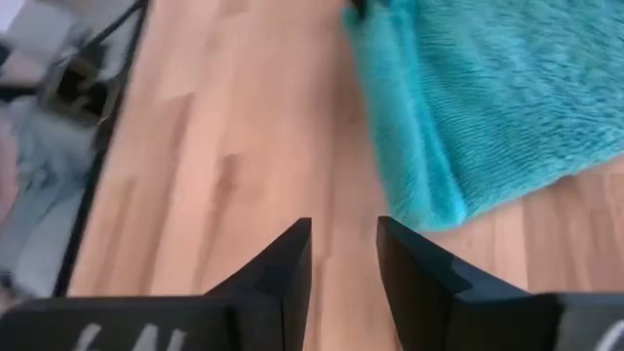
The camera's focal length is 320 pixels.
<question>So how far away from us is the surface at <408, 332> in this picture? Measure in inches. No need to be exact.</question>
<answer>3 inches</answer>
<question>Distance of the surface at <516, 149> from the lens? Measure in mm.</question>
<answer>140 millimetres</answer>
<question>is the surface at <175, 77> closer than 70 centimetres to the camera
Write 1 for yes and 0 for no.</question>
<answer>1</answer>
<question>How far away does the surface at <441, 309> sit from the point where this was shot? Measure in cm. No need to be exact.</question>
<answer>6 centimetres</answer>
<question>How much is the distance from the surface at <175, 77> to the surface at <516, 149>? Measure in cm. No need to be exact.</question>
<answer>27 centimetres</answer>
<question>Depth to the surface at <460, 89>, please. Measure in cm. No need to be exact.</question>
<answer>16 centimetres</answer>
